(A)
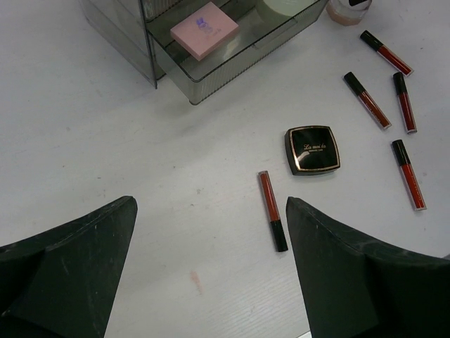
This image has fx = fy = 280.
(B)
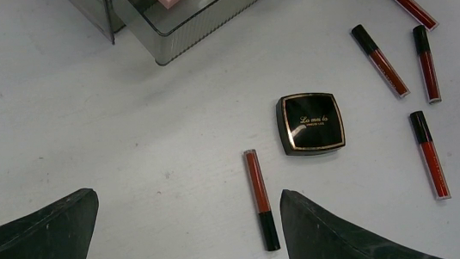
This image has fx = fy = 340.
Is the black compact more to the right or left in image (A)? right
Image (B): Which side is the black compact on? right
